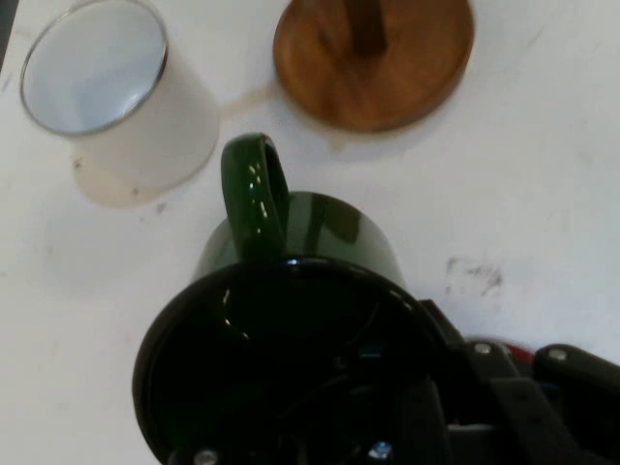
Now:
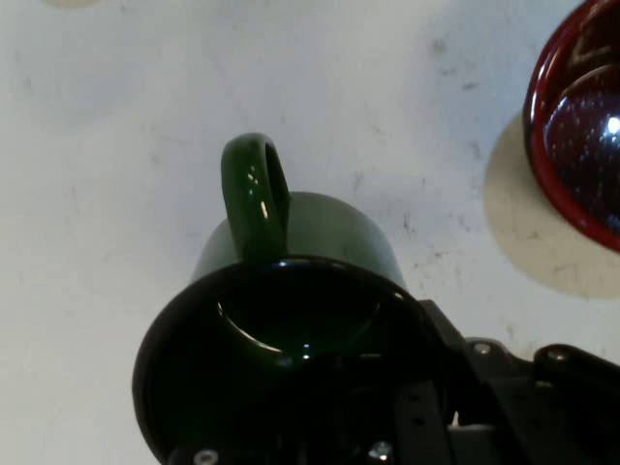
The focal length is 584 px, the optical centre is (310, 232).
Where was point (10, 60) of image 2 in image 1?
[43, 225]
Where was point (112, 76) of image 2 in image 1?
[116, 263]
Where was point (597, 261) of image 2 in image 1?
out of view
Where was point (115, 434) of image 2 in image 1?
out of view
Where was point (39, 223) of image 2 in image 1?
[14, 361]
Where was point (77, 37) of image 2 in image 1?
[100, 225]
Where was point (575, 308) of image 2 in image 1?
out of view
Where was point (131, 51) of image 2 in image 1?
[137, 249]
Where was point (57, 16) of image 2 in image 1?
[92, 205]
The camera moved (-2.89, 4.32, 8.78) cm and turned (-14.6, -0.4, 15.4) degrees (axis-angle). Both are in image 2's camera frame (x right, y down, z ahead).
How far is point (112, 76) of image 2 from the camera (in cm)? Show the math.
Match in image 1: (116, 263)
Lens distortion: small
Corrected for the turn = (116, 263) rotated by (14.6, 0.4, -15.4) degrees = (114, 165)
Shift in y = 165 − 76 = 89 px
Pixels from centre = 165 − 232 = -67 px
Depth = (focal length × move down − pixels from centre × move ahead) / shift = (584 × 4.32 − (-67) × 8.78) / 89 = (2522.88 − (-588.26)) / 89 = 3111.14 / 89 = 35.0 cm
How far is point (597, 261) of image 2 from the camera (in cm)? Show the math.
Match in image 1: out of view, so can't triangulate
Estimated depth ≈ 28.0 cm
